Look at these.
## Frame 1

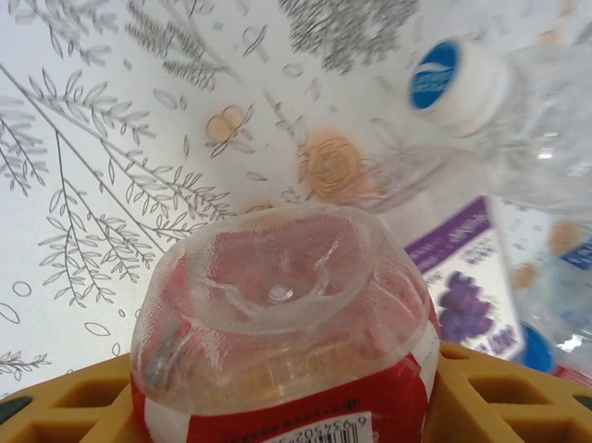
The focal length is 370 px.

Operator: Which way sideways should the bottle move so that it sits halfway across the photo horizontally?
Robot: left
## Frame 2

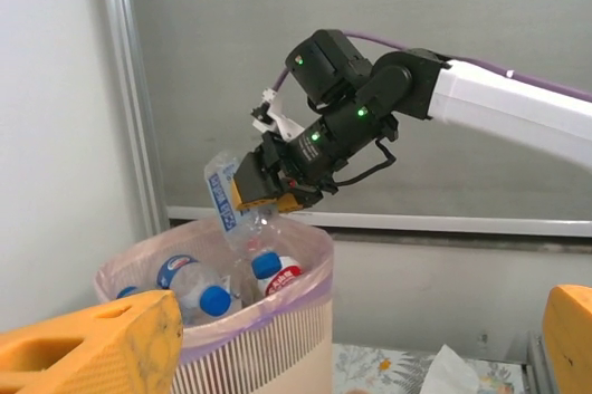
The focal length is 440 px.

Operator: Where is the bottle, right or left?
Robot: left
